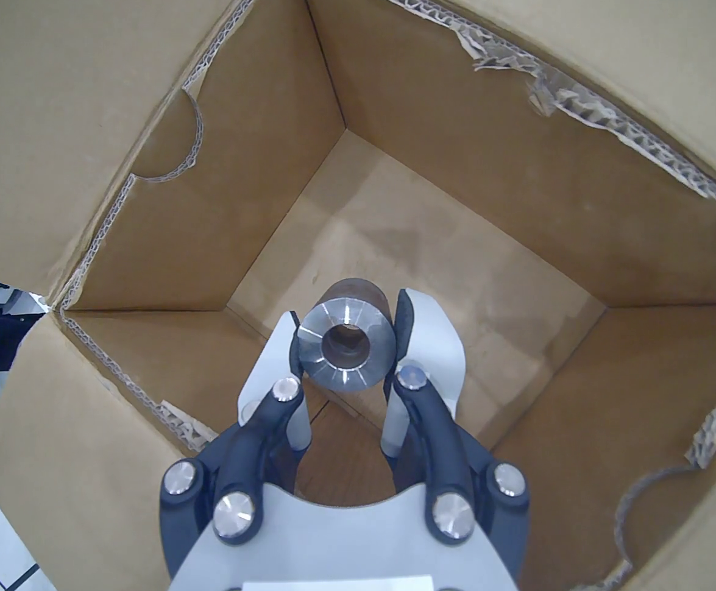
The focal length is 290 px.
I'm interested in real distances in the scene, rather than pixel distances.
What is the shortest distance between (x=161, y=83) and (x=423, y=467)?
0.19 metres

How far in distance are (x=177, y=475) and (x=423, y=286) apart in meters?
0.24

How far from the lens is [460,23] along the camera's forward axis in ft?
0.40

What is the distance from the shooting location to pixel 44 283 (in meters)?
0.15

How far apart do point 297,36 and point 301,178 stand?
12.0 cm

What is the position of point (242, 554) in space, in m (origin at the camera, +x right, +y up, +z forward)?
(-0.021, -0.046, 0.050)

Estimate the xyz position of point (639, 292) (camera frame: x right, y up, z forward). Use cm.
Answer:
(20.2, 0.2, 19.9)

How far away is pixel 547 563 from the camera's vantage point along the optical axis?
14.3cm

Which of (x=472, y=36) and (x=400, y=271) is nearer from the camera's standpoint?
(x=472, y=36)

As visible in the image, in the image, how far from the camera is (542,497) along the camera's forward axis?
0.18 meters

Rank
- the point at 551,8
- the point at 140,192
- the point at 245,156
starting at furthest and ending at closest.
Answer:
1. the point at 245,156
2. the point at 140,192
3. the point at 551,8

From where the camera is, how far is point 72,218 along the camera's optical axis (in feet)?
0.46

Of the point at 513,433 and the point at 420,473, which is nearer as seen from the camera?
the point at 420,473

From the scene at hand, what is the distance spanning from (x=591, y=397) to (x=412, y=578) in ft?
0.72

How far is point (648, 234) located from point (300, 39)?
23.2 cm

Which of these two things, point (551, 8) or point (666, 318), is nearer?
point (551, 8)

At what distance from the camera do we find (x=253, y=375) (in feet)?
0.31

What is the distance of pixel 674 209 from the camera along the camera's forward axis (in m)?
0.12

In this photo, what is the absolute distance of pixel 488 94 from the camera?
14.2cm

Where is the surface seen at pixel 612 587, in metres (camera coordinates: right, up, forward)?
(0.108, -0.124, 0.109)

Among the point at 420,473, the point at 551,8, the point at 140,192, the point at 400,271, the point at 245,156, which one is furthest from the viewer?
the point at 400,271

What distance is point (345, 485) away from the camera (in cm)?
18.7

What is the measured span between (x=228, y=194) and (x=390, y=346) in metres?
0.18
